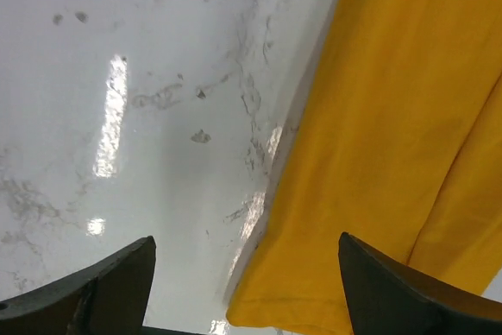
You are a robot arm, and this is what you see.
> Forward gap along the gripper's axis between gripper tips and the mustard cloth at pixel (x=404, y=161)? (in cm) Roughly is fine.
8 centimeters.
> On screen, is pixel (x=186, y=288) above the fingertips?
No.
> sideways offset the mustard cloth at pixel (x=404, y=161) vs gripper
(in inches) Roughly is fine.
4 inches right.
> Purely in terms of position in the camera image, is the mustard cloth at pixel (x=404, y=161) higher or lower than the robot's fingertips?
Higher.
